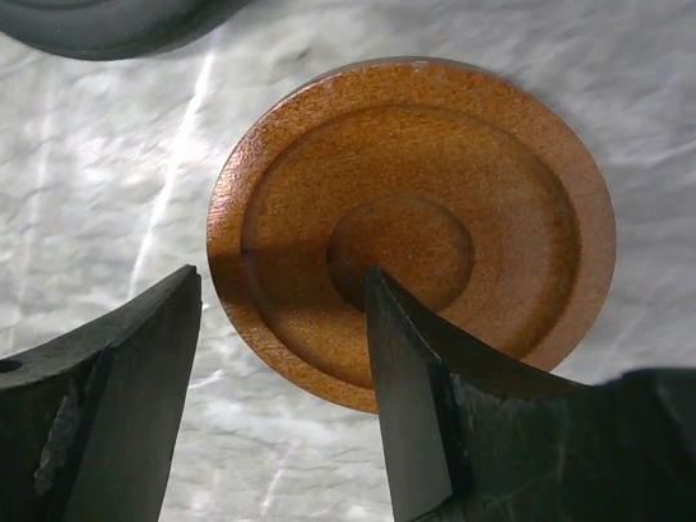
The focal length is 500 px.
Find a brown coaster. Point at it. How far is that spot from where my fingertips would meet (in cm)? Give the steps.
Where the fingertips would meet: at (279, 276), depth ≈ 14.9 cm
Brown coaster: at (420, 170), depth ≈ 13.4 cm
Forward = object depth - fingertip depth = 13.4 - 14.9 = -1.5 cm
Right of the fingertips ≈ 3.8 cm
Down from the fingertips ≈ -3.0 cm
Distance = sqrt(forward^2 + right^2 + down^2) = sqrt((-1.5)^2 + 3.8^2 + (-3.0)^2) = 5.1 cm
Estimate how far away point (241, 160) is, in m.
0.138
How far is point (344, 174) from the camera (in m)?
0.137
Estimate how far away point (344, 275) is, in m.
0.149
